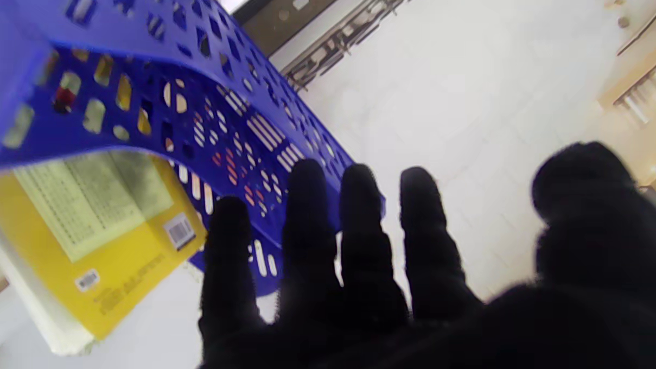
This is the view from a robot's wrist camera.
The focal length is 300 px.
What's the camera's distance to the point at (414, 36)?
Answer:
52.5 cm.
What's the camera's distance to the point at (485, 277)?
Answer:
56.1 cm.
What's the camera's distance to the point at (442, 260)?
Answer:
10.3 cm.
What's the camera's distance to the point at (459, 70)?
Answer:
51.8 cm.
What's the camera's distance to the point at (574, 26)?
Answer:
49.6 cm.
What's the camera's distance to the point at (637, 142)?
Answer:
49.6 cm.
